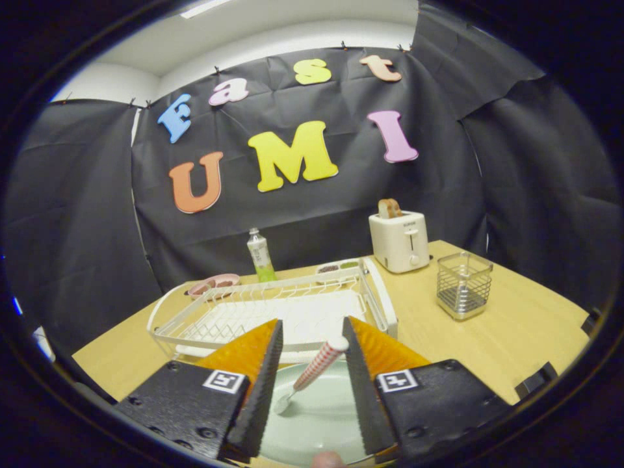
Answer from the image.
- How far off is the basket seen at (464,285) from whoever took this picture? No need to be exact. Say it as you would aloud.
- Twenty-six centimetres
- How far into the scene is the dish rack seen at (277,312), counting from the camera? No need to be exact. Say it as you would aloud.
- Forty-two centimetres
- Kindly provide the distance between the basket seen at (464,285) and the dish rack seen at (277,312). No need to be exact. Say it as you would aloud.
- Thirty-seven centimetres
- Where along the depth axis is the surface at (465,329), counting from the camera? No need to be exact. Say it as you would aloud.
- Twenty-two centimetres
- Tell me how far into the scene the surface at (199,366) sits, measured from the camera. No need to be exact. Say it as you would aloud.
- Six centimetres
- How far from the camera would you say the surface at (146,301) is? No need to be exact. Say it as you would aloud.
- Seventy-seven centimetres
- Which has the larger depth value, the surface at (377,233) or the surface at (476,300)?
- The surface at (377,233)
